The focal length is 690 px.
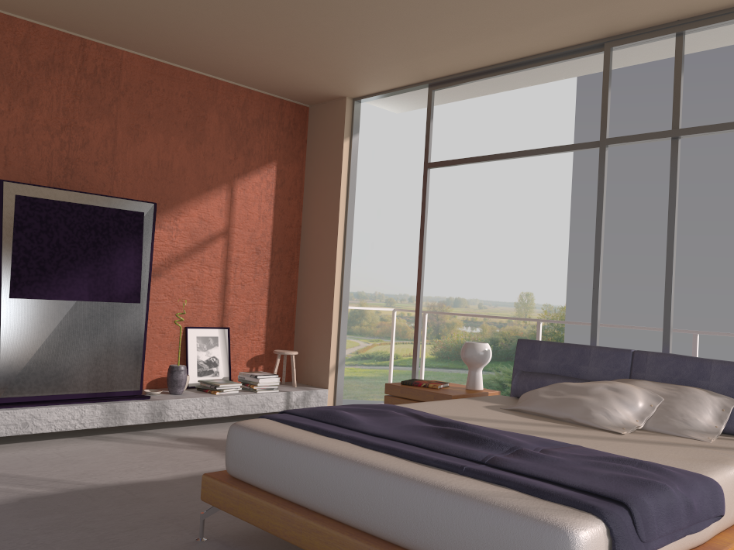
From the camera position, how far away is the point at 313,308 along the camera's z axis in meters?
6.94

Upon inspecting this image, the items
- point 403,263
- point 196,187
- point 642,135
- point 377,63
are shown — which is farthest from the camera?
point 403,263

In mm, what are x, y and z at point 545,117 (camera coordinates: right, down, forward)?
(6364, -5630, 24440)

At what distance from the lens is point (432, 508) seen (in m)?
2.30

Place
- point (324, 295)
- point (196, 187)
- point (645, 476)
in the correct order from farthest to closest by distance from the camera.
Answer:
point (324, 295) > point (196, 187) > point (645, 476)

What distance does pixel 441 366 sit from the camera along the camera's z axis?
78.4ft

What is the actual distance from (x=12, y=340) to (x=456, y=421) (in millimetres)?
3243

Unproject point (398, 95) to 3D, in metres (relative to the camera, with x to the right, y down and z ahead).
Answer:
(0.31, -1.74, 6.67)

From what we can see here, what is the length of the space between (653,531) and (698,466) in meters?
0.76

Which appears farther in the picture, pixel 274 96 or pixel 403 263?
pixel 403 263

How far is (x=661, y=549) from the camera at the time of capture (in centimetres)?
233

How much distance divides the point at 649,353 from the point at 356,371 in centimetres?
1980

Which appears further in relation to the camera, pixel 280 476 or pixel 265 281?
pixel 265 281

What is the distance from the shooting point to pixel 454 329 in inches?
943

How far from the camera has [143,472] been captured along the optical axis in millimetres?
4336

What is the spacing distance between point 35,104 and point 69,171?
55 centimetres

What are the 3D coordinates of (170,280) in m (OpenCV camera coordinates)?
(-1.75, 0.05, 6.15)

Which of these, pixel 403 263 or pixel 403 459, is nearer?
pixel 403 459

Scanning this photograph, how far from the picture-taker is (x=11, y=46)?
5202mm

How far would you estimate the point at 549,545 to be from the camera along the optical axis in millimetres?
1997

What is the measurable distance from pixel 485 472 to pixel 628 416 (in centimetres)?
156

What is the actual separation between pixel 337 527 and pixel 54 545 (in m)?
1.38

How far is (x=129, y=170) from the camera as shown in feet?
19.2
